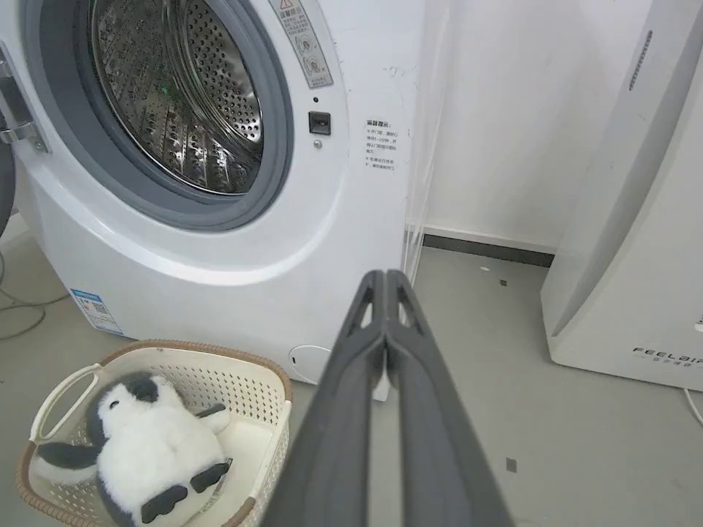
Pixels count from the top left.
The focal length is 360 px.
### Guess how far the spot at pixel (375, 218) is from the lens. I need it in inches. Format: JSON
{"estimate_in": 15.5}

### Quick one: the spot at pixel (242, 454) nearer the lens than the spot at pixel (413, 208)? Format: JSON
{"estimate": false}

### How far back from the lens is the spot at pixel (11, 447), in inches? Format: JSON
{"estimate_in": 23.5}

